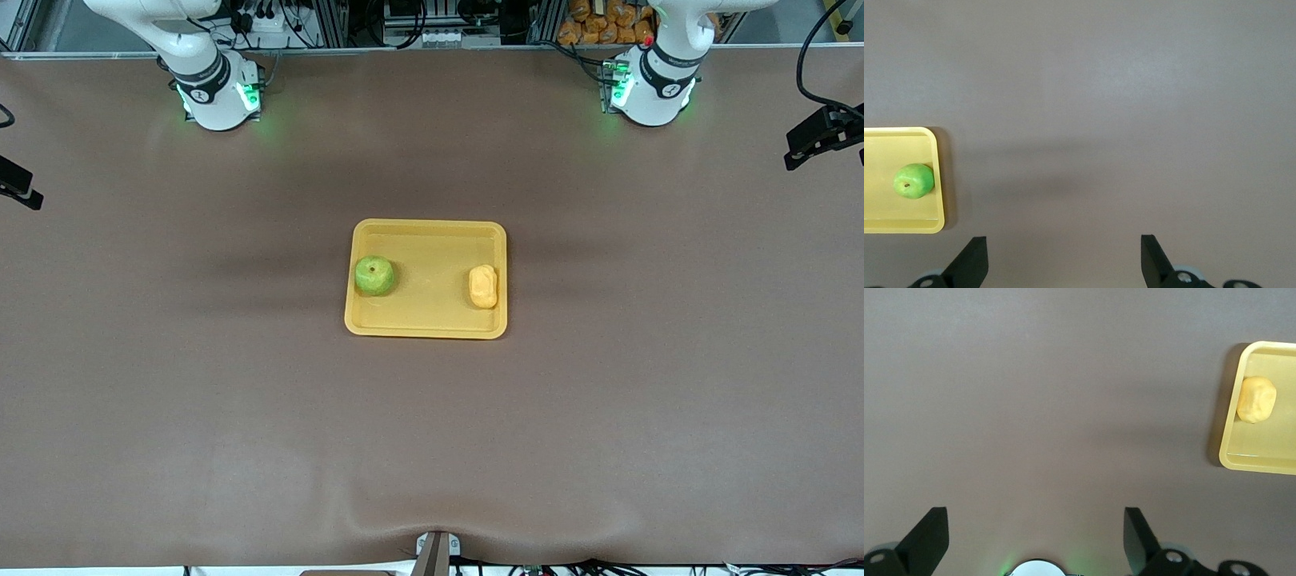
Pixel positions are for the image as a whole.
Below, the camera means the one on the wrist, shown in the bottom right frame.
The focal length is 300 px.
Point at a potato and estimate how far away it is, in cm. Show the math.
Location: (1256, 399)
Edges: (1251, 422), (1262, 377)
Apparent size = √((1262 - 1251)² + (422 - 377)²) = 46 px
True size ≈ 9.1 cm
Depth = focal length × true size / apparent size = 300 × 9.1 / 46 = 59.3 cm
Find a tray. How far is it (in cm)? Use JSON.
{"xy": [1261, 460], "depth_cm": 62.8}
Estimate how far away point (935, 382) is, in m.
0.628
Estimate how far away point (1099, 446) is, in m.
0.641
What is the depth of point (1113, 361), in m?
0.600
